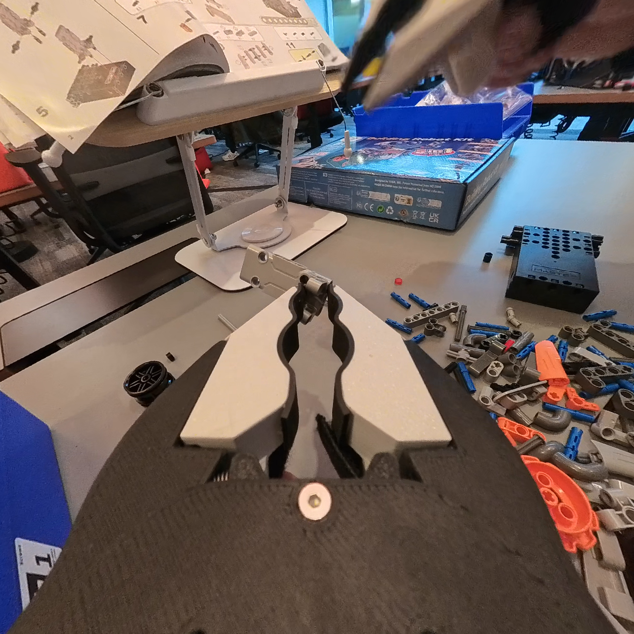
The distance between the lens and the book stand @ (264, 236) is 37.4 centimetres.
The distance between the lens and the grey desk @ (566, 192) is 39.1 centimetres.
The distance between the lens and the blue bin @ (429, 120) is 47.8 centimetres.
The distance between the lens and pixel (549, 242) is 26.3 centimetres.
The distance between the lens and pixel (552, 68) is 137.5 centimetres.
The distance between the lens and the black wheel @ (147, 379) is 20.9 centimetres.
